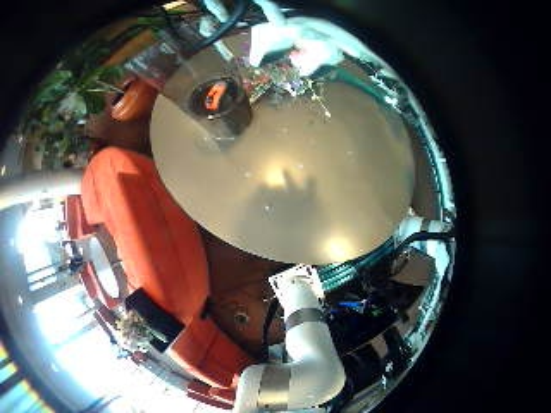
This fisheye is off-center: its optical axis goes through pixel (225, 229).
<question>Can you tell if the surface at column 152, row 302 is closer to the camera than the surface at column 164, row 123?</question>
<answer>No</answer>
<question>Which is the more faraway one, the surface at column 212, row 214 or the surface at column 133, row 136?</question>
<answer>Out of the surface at column 212, row 214 and the surface at column 133, row 136, the one further from the camera is the surface at column 133, row 136.</answer>
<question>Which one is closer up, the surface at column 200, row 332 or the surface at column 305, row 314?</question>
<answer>Of the surface at column 200, row 332 and the surface at column 305, row 314, the shallower in depth is the surface at column 305, row 314.</answer>
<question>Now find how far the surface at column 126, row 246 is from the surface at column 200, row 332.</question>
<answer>The segment joining the surface at column 200, row 332 and the surface at column 126, row 246 has a length of 102.4 cm.</answer>
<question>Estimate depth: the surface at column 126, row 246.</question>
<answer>Relative to the camera, the surface at column 126, row 246 sits at a depth of 66.0 cm.</answer>
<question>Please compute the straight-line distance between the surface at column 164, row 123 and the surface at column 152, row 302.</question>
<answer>From the surface at column 164, row 123 to the surface at column 152, row 302 it is 88.0 cm.</answer>
